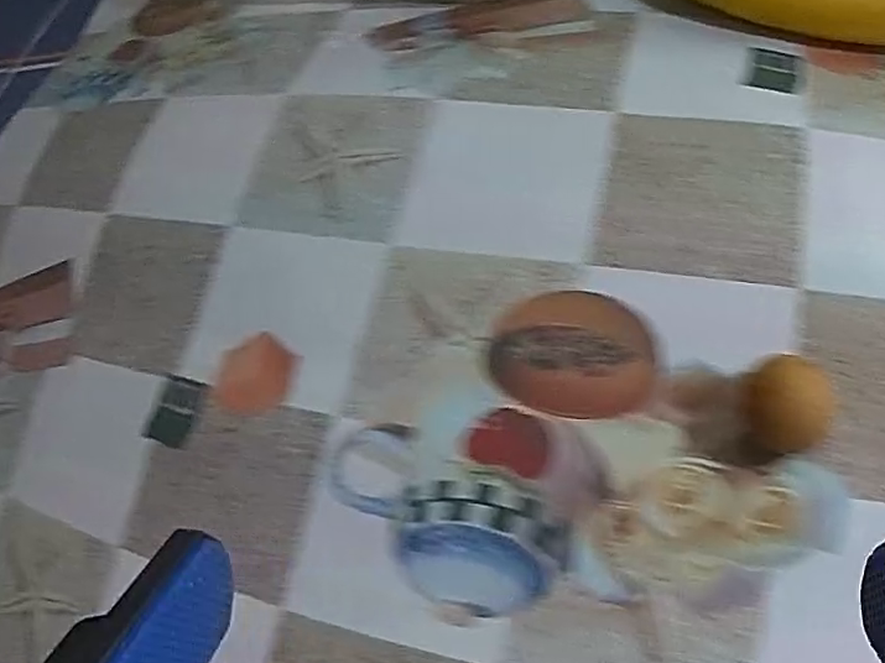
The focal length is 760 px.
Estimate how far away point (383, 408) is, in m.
0.227
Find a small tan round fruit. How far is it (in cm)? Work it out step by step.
Position in the image: (785, 393)
Opposite edges: (777, 355), (800, 451)
Size in pixels = sqrt((800 - 777)**2 + (451 - 355)**2) = 99 px
Real size ~ 2.6 cm
Depth = focal length * real size / size in pixels = 760 * 2.6 / 99 = 20.0 cm
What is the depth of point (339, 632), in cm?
19.7
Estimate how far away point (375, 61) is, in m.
0.294
